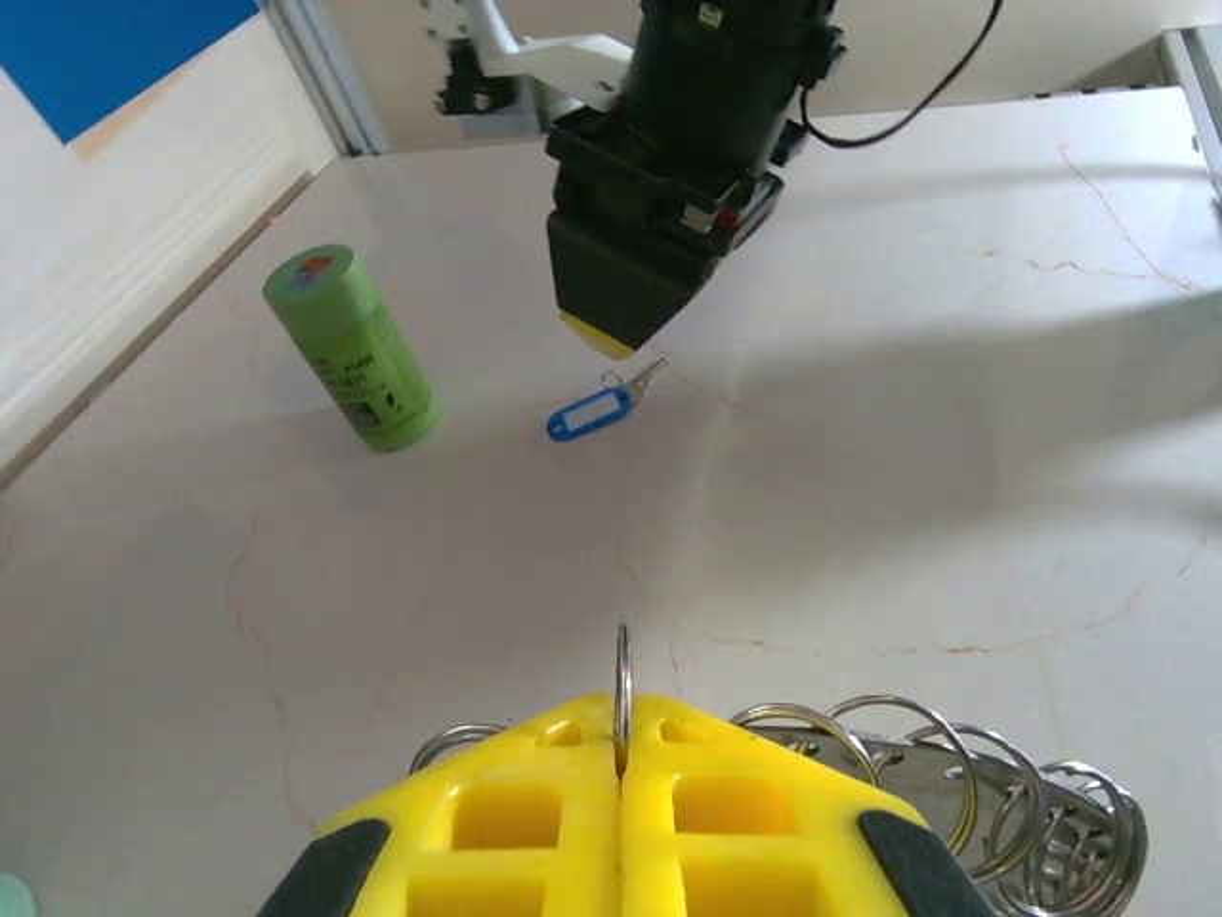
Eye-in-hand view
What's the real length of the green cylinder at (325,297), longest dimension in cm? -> 11.5
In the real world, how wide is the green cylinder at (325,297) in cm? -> 4.8
